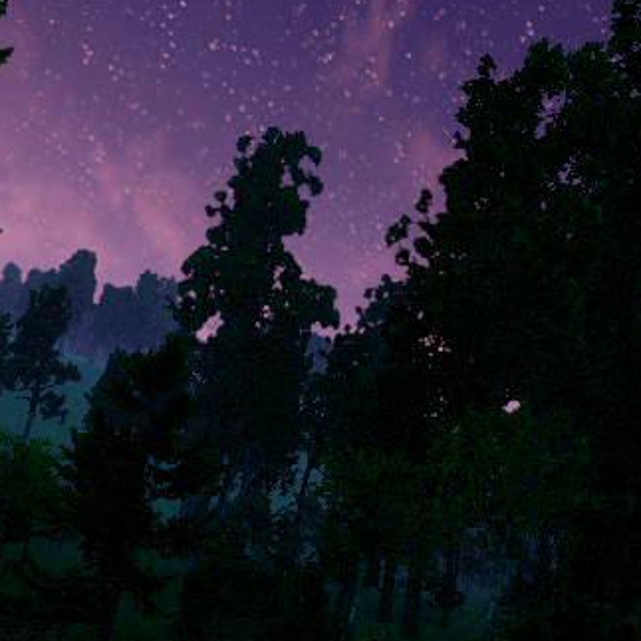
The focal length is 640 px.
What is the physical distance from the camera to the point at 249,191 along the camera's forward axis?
80821 mm

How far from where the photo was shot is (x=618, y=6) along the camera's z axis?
4724 cm

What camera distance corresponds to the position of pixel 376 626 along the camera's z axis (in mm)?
45014

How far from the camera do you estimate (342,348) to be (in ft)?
240

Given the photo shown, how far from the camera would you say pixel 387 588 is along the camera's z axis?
4904cm

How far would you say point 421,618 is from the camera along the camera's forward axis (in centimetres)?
6375

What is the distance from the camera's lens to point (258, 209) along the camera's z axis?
79645mm
